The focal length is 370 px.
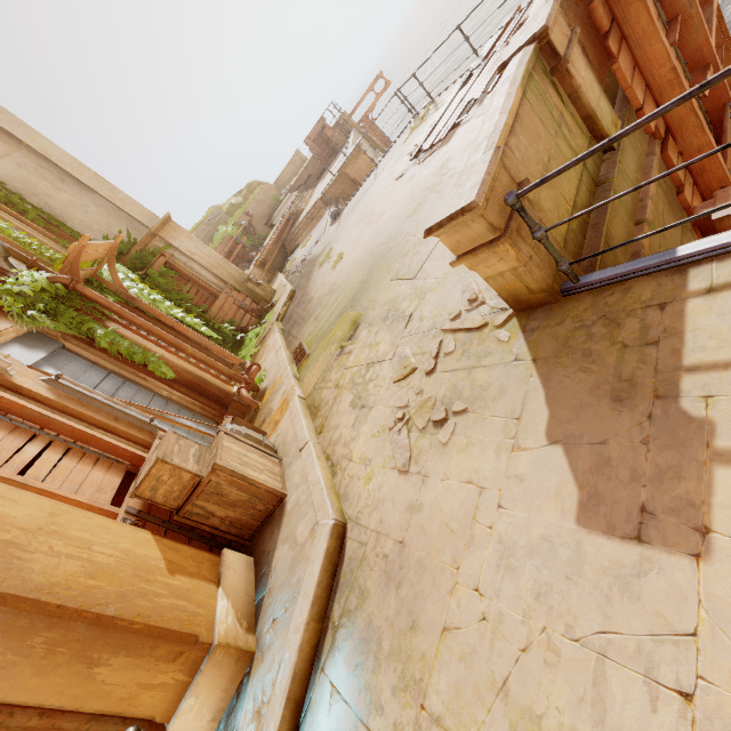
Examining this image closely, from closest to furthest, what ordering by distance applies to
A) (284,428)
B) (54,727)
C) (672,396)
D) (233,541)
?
(672,396) < (54,727) < (233,541) < (284,428)

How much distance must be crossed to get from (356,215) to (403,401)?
904 centimetres

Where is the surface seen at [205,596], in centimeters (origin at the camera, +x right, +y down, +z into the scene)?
(-156, 225, 355)

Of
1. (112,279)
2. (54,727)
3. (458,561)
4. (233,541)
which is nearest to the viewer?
(458,561)

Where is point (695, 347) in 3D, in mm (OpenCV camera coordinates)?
(1863, -100, 2066)

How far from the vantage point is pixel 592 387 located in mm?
2408

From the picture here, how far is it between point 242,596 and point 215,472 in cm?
131

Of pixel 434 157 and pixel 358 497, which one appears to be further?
pixel 434 157

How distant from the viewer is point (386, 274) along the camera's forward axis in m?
6.54

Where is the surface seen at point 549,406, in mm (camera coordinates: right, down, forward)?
(1300, 286, 2576)

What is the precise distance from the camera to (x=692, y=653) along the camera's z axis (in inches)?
58.0

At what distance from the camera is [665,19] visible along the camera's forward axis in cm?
514

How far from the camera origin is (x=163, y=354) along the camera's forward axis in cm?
732

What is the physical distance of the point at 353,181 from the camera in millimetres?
17656

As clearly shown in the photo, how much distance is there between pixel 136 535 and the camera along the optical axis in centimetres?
364

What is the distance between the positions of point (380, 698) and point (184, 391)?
6640 mm

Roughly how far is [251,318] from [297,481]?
33.7 feet

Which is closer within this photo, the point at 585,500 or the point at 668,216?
the point at 585,500

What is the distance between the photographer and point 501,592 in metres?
2.16

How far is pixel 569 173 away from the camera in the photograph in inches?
142

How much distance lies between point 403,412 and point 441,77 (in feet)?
240

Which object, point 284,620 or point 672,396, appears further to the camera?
point 284,620

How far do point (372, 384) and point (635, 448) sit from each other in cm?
305
